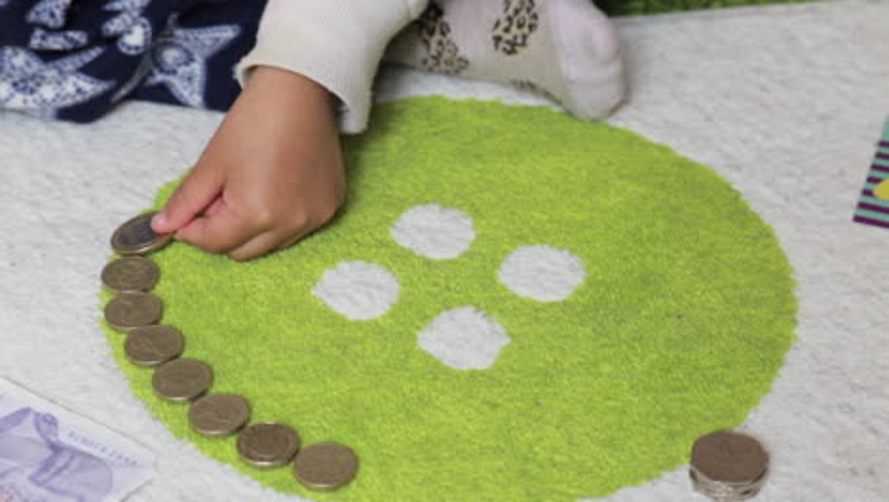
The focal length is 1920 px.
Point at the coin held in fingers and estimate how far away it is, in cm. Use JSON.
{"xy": [139, 236], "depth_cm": 78.5}
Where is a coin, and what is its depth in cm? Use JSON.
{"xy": [730, 457], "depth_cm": 69.5}
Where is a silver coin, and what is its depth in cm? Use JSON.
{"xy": [268, 445], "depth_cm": 69.7}
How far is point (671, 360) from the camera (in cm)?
73.9
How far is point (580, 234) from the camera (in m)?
0.801
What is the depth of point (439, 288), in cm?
77.2
